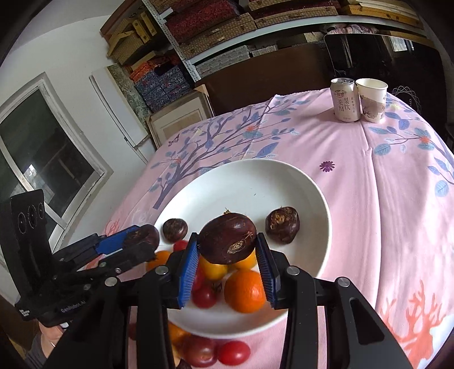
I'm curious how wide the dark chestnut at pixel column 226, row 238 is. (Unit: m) around 0.038 m
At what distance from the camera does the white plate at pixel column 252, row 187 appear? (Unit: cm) around 27.0 cm
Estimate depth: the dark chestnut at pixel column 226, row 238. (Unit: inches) around 4.3 in
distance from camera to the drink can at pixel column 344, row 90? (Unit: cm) around 24.4 cm
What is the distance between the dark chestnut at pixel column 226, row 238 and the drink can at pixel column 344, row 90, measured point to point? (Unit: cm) around 35.5 cm
